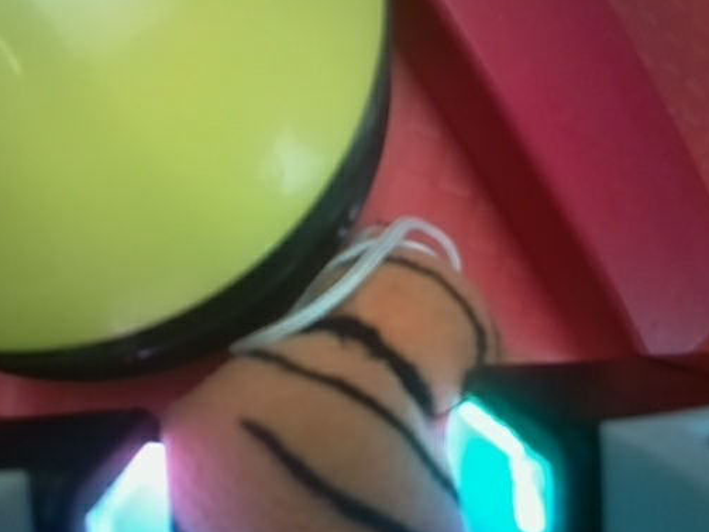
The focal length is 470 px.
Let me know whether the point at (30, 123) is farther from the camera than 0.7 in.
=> Yes
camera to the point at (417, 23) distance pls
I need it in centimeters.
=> 7.7 cm
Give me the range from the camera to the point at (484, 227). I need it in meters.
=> 0.088 m
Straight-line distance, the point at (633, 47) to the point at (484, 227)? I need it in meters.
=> 0.039 m
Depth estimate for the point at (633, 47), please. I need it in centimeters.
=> 7.9 cm
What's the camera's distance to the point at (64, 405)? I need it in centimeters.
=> 7.1 cm
